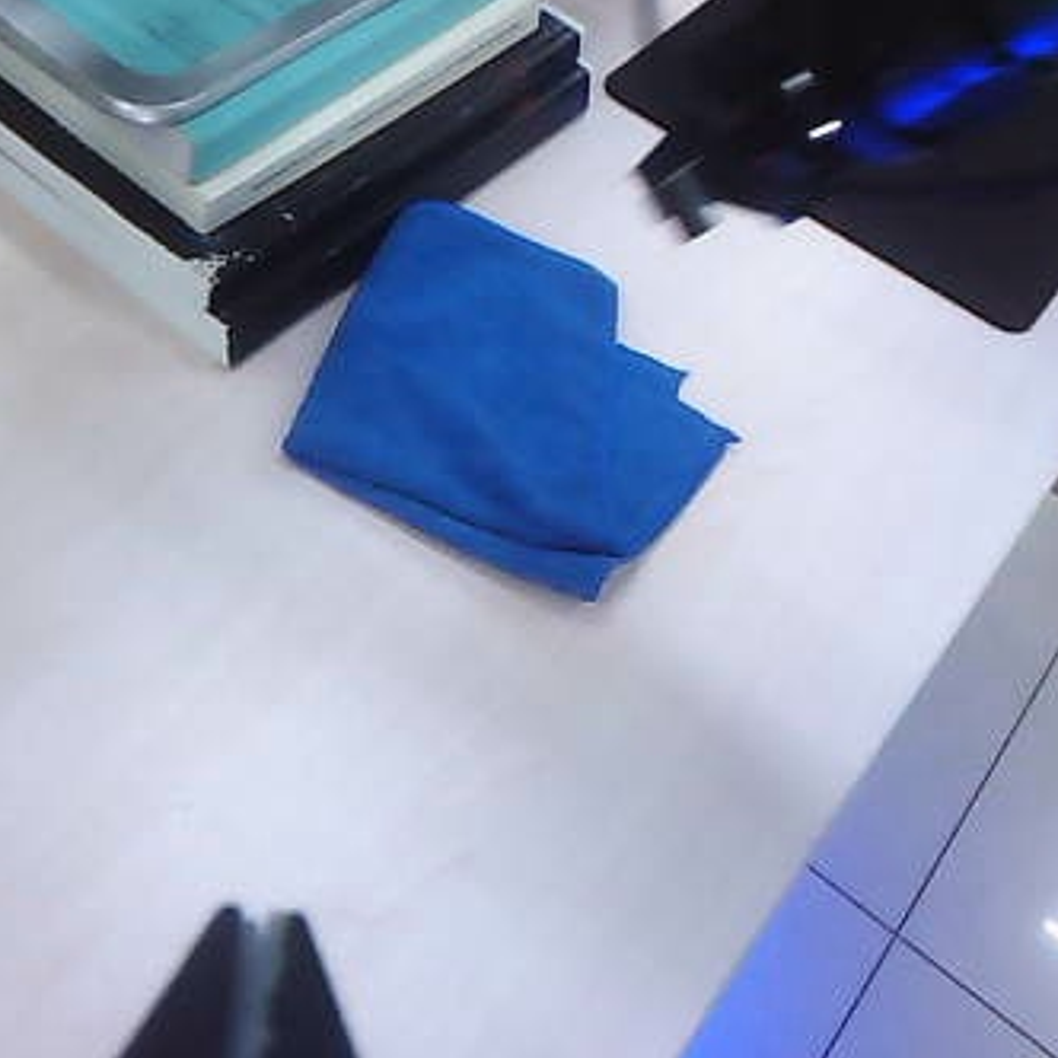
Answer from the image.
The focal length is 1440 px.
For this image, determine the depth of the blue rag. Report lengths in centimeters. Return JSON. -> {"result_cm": 66.0}
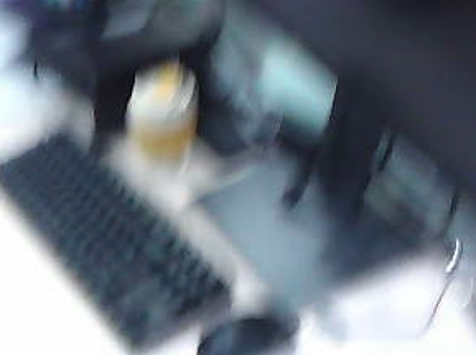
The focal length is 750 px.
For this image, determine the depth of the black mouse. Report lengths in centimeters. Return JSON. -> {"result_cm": 75.3}
